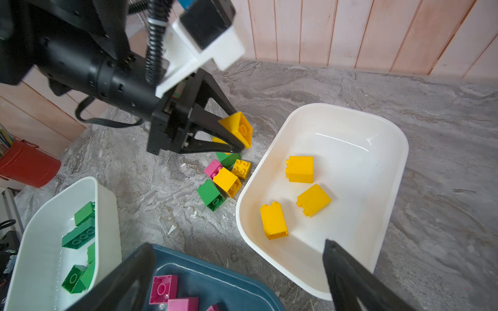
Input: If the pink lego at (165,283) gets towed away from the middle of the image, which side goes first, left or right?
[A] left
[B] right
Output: [A]
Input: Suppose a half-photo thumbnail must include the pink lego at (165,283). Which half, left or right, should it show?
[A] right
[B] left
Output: [B]
